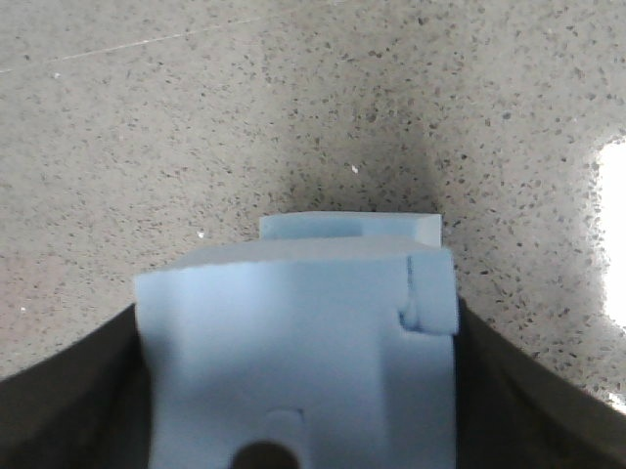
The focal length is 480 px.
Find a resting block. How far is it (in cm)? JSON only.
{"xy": [298, 339], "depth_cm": 8.7}
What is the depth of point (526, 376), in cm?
7.9
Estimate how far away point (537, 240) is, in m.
0.195
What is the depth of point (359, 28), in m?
0.223
